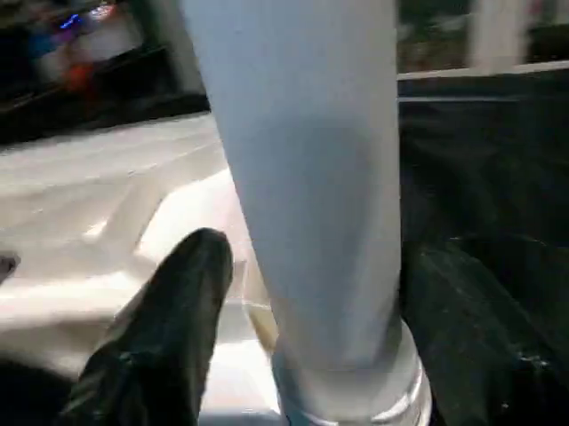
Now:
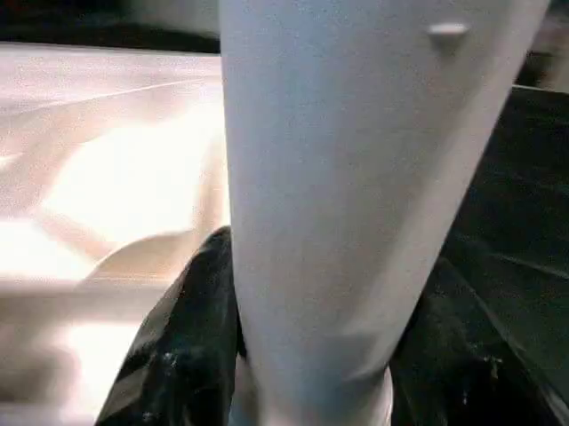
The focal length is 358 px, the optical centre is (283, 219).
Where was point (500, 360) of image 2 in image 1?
on the gripper
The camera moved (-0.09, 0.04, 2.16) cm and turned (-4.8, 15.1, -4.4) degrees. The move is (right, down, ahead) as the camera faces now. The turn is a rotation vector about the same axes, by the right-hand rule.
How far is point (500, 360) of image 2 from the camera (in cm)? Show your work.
In image 1: it moves with the camera, so can't triangulate
Estimated depth ≈ 5.6 cm
